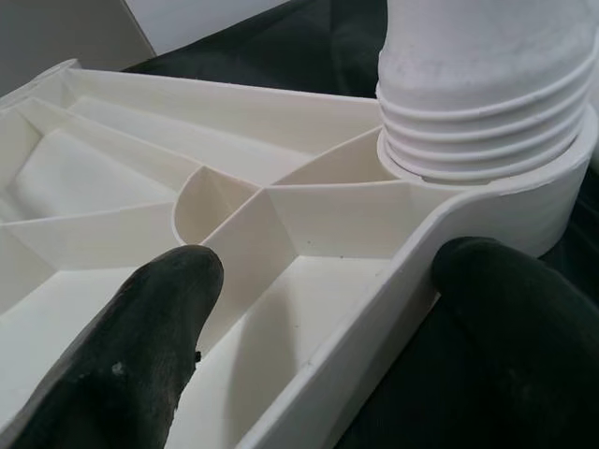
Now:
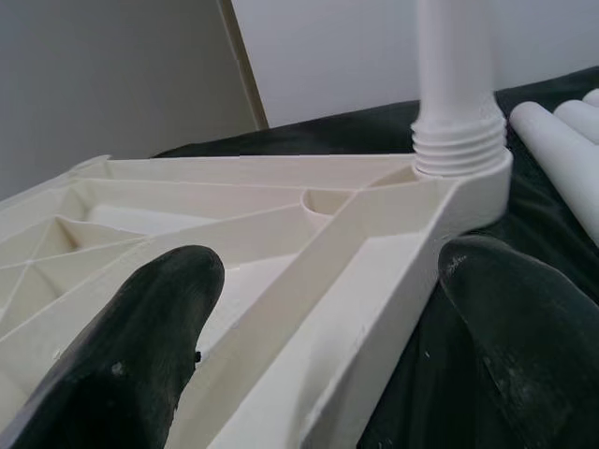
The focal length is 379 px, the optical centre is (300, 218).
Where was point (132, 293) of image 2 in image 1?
on the gripper
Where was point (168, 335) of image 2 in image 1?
on the gripper
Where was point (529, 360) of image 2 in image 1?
on the gripper
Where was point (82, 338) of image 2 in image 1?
on the gripper
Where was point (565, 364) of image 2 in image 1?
on the gripper
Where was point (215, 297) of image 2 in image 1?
on the gripper
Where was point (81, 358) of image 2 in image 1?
on the gripper
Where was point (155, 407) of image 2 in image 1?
on the gripper
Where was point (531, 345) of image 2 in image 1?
on the gripper
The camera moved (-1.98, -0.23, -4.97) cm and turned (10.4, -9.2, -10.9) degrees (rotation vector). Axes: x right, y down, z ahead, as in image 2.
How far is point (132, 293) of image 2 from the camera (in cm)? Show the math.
Same point in image 1: it moves with the camera, so can't triangulate
Depth ≈ 7.2 cm
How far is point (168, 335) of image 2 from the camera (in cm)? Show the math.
Same point in image 1: it moves with the camera, so can't triangulate
Depth ≈ 6.9 cm
